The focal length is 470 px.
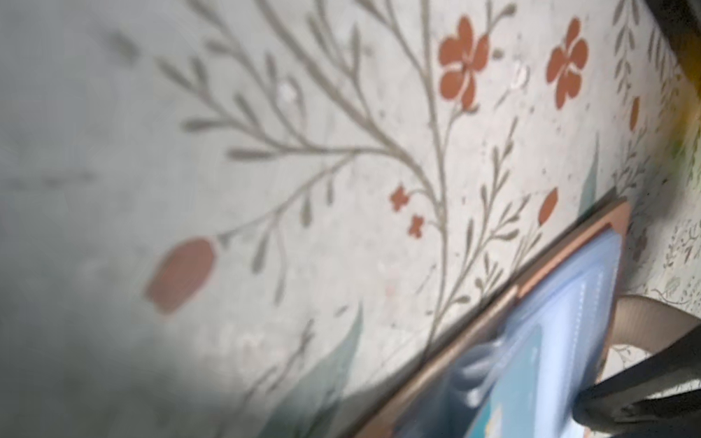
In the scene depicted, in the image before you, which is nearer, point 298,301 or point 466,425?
point 298,301

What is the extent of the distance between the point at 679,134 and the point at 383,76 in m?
0.156

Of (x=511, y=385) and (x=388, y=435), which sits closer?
(x=388, y=435)

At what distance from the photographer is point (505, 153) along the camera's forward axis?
0.089 m

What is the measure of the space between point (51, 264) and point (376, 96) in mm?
40

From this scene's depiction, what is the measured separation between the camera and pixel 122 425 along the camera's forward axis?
2.14 inches

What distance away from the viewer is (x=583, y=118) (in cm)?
10.7

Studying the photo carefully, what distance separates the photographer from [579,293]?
0.122m

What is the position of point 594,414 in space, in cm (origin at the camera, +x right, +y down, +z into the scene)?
(8.1, 6.1, 14.0)

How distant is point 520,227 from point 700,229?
210 mm

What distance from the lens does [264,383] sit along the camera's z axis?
6.5cm

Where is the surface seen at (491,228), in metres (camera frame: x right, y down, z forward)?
(0.029, 0.002, 0.092)

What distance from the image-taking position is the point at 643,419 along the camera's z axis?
0.452 feet

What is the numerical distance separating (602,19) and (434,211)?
0.062 meters

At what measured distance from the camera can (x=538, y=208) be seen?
10.4 centimetres

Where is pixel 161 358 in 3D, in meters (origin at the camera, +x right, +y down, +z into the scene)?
(-0.020, 0.015, 0.055)

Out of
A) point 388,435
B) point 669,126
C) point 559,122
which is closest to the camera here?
point 388,435

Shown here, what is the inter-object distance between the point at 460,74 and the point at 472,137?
11mm

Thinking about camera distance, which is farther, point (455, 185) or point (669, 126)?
point (669, 126)

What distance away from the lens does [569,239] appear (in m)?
0.117

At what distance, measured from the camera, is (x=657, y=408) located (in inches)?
5.47

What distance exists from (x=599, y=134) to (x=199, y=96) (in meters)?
0.102

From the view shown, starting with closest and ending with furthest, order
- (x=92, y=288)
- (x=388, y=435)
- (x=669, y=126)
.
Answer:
(x=92, y=288), (x=388, y=435), (x=669, y=126)
